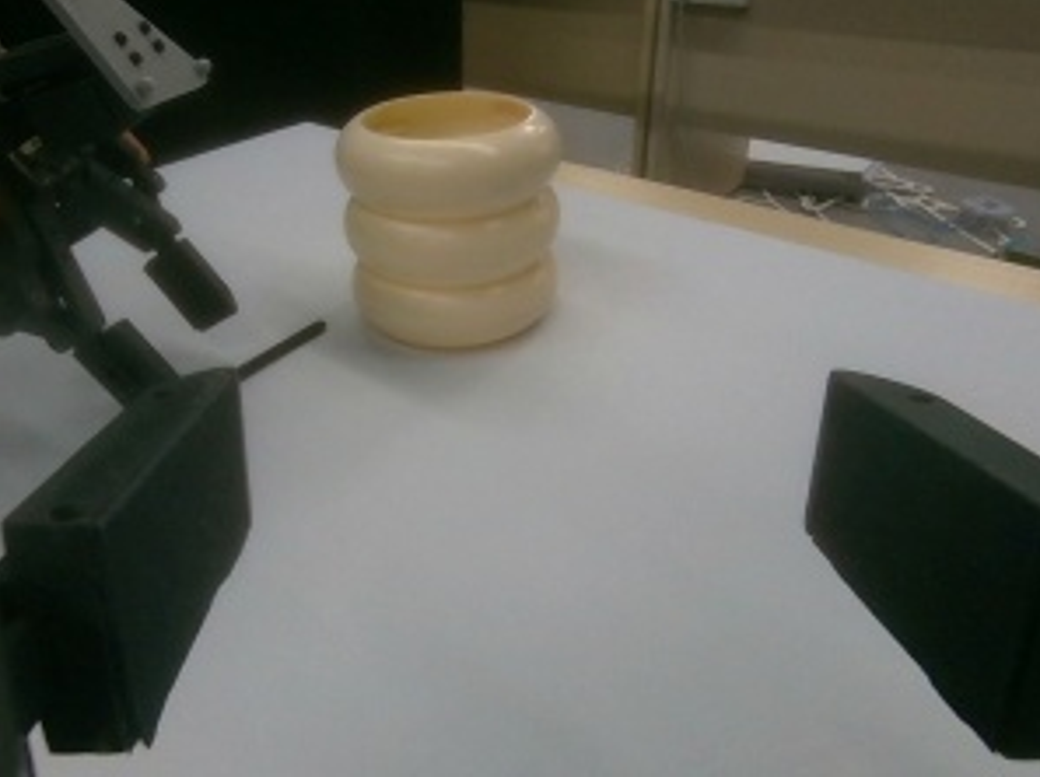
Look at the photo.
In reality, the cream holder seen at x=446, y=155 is 4 in wide.
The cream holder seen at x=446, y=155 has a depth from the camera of 12 in.
